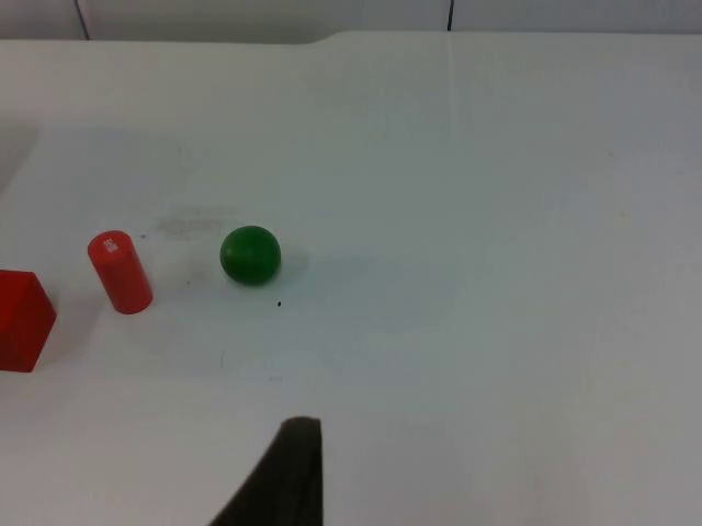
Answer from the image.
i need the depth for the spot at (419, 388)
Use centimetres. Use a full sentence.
Measured from the camera, the spot at (419, 388) is 44.3 cm away.
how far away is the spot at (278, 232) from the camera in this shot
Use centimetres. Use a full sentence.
The estimated depth of the spot at (278, 232) from the camera is 53.7 cm.
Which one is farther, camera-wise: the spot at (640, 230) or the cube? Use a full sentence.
Given the spot at (640, 230) and the cube, the farther one from the lens is the spot at (640, 230).
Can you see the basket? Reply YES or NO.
NO.
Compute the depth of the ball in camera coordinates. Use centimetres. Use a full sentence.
The ball is at a depth of 47.5 cm.
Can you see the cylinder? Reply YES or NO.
YES.
